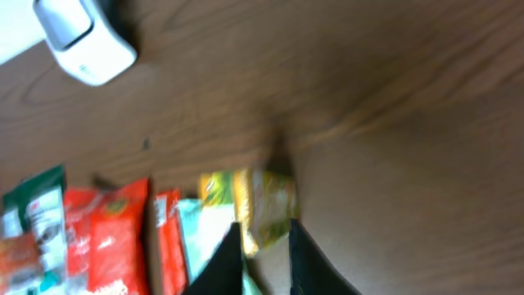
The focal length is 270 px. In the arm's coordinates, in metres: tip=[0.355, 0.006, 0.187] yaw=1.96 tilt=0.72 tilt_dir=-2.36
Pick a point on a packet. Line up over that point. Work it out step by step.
Packet: pixel (166, 199)
Going straight down, the gripper lands at: (320, 220)
Gap right in the picture ≈ -0.185 m
Gap up in the picture ≈ 0.022 m
Picture right, in the arm's axes = (cos(yaw), sin(yaw)) = (cos(1.96), sin(1.96)) = (-0.379, 0.925)
Picture up, in the arm's axes = (-sin(yaw), cos(yaw)) = (-0.925, -0.379)
Move = gap right · picture right + gap up · picture up = -0.185 · (-0.379, 0.925) + 0.022 · (-0.925, -0.379) = (0.050, -0.179) m
Goal = tip + move = (0.355, 0.006) + (0.050, -0.179) = (0.405, -0.173) m
Length of the move = √(0.050² + (-0.179)²) = 0.186 m
Lined up to begin with (within 0.02 m)? 0.186 ≥ 0.02, so no
